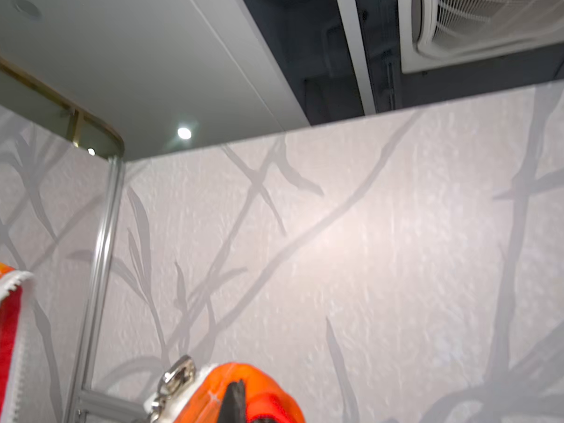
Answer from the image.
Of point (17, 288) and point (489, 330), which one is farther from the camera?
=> Point (489, 330)
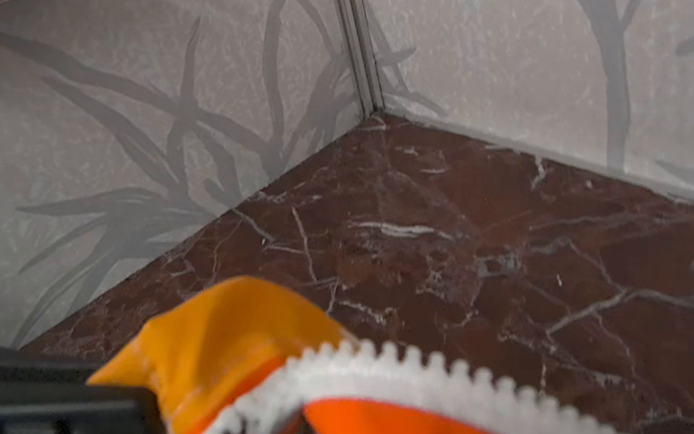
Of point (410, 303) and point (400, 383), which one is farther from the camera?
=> Point (410, 303)
